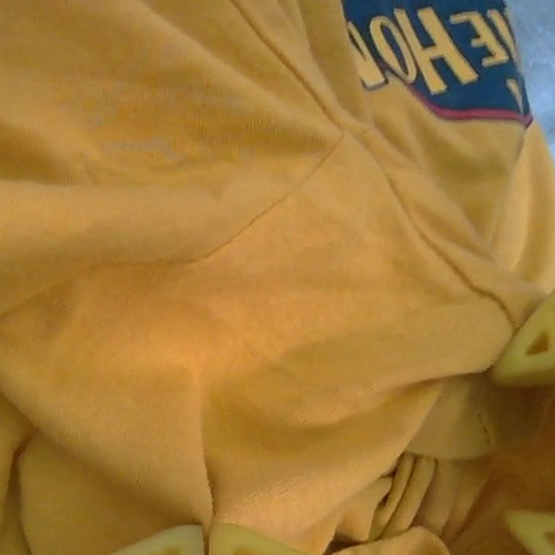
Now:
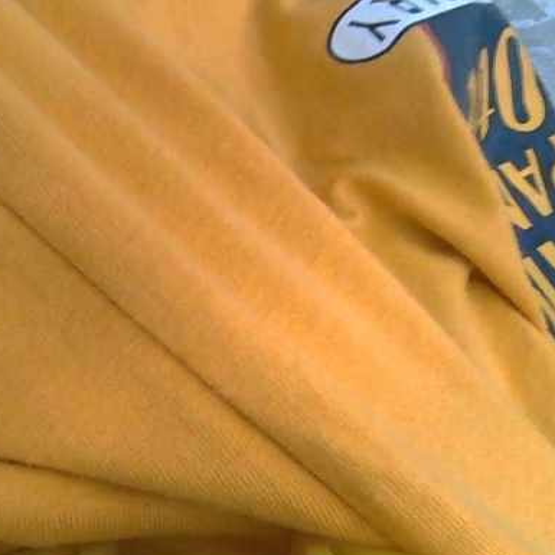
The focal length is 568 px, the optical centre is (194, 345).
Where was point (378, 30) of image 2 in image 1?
out of view
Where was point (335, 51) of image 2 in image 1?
out of view
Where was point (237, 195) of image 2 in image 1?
out of view
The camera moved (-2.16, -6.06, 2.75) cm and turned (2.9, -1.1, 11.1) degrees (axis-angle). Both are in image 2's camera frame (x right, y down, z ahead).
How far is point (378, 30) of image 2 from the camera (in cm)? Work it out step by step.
Same point in image 1: out of view, so can't triangulate
Estimated depth ~ 14.0 cm
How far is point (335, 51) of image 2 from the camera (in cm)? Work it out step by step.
Same point in image 1: out of view, so can't triangulate
Estimated depth ~ 14.4 cm
